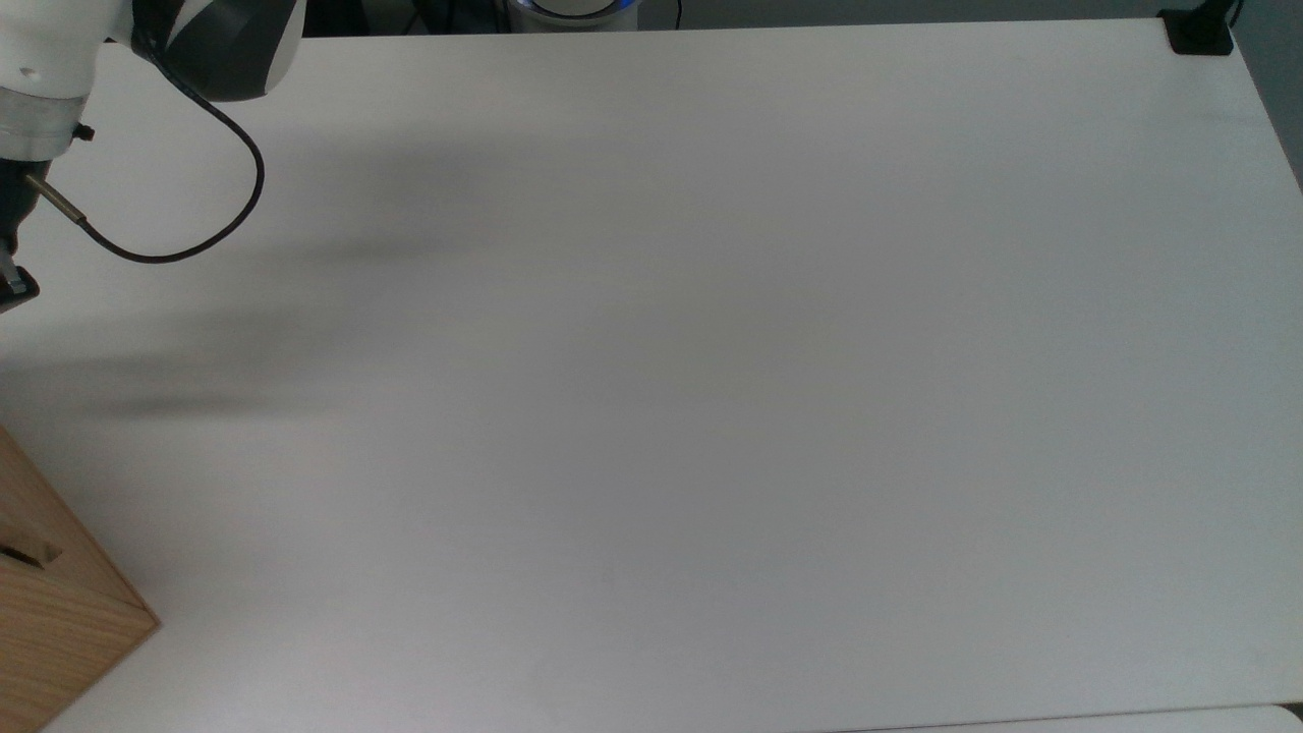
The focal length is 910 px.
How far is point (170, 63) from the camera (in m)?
0.592
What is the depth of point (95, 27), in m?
0.515
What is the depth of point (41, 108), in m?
0.526
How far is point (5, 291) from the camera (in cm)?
58.3
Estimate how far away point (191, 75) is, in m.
0.595
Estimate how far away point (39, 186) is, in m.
0.581
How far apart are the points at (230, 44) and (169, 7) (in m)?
0.039
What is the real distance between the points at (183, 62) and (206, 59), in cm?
1.7
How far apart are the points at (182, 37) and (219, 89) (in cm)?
3.7
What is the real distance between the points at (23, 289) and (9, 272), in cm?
1.3
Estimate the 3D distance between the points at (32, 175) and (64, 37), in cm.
10.7
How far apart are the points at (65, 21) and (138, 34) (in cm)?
8.1
